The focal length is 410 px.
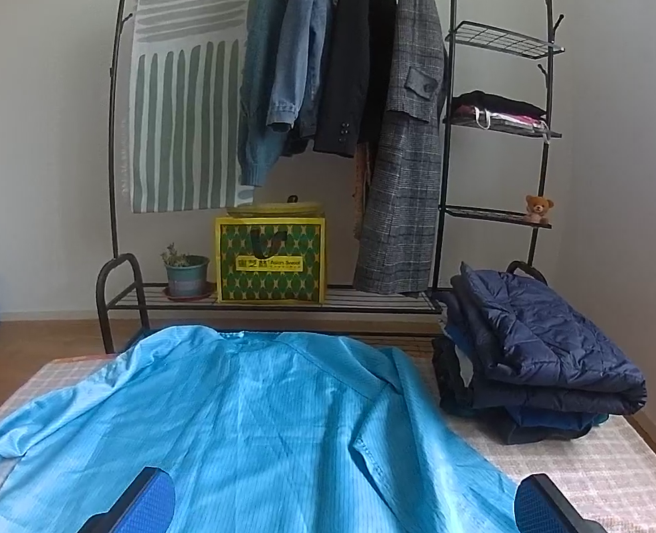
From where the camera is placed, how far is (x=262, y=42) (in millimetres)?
913

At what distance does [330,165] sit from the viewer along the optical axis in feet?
4.49

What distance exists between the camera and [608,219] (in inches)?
49.45

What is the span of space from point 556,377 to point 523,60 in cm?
145.7

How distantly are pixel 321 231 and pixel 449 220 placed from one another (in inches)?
22.96

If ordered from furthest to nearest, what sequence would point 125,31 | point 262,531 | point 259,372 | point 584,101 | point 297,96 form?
point 584,101, point 125,31, point 297,96, point 259,372, point 262,531

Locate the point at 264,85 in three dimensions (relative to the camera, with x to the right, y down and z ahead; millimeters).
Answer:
(-154, -449, 930)

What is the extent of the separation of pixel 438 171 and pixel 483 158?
506 mm

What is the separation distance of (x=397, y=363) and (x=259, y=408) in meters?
0.23

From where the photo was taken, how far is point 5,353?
1335 millimetres

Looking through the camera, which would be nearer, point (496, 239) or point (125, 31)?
point (125, 31)

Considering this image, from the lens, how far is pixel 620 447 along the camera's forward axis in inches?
18.93

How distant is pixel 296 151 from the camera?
1.29 metres

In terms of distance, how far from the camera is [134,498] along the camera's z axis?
3.19 inches

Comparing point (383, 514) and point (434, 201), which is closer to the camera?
point (383, 514)

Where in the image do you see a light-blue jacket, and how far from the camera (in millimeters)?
(257, 474), 427 millimeters

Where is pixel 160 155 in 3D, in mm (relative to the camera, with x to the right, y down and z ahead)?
(-506, -358, 1157)

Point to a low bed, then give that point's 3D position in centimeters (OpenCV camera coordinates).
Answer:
(638, 488), at (43.9, 28.4, 38.8)

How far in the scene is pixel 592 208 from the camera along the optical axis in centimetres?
136.2
